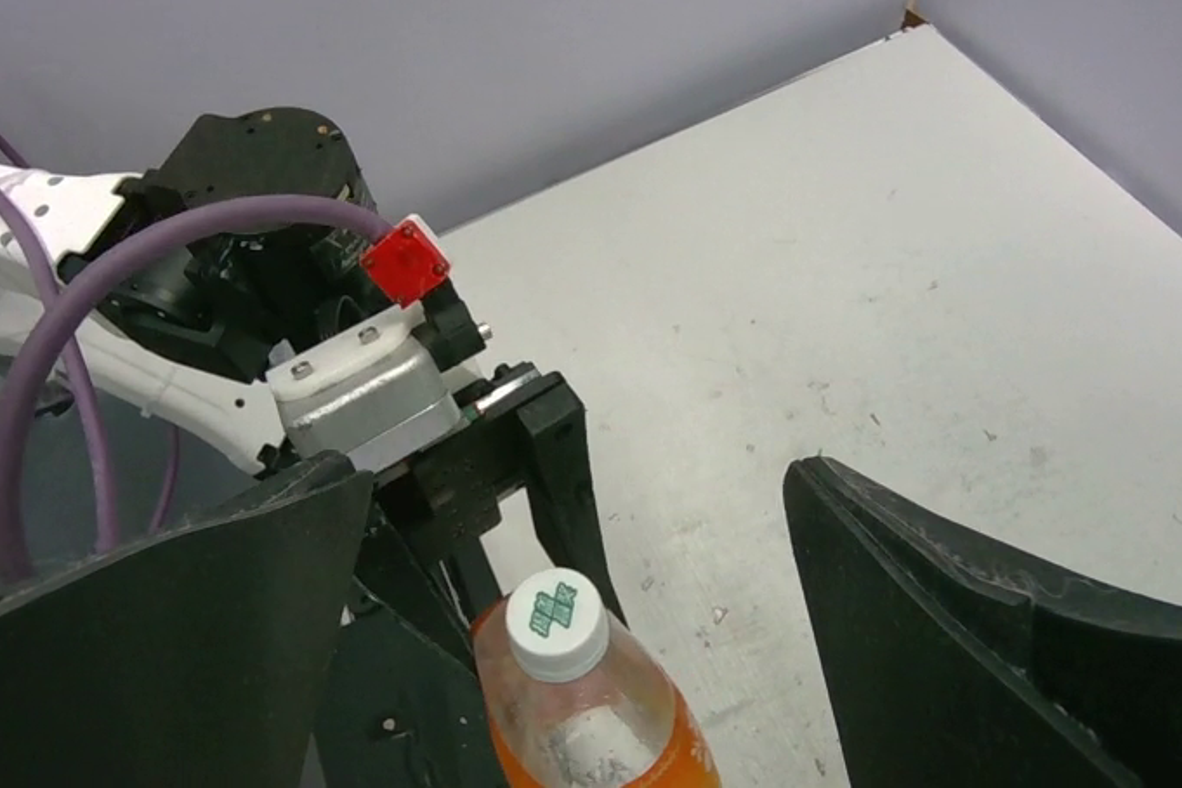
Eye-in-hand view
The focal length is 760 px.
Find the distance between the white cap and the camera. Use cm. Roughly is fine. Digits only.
23
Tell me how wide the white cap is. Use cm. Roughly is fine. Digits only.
3
